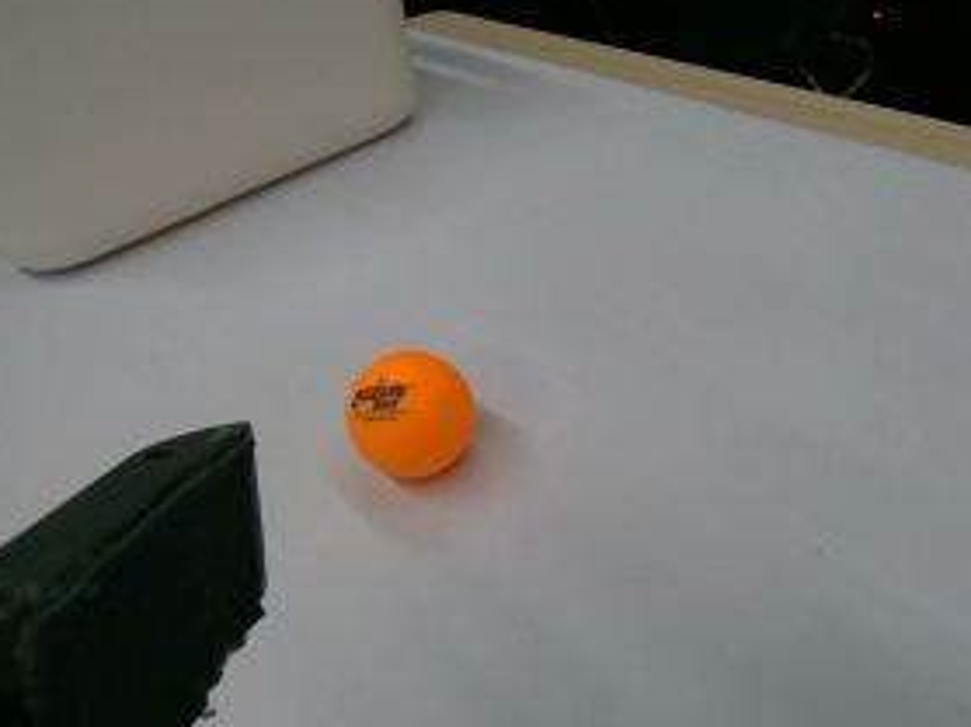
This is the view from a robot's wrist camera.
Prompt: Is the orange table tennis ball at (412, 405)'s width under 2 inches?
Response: yes

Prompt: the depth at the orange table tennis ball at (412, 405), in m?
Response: The orange table tennis ball at (412, 405) sits 0.220 metres from the camera.

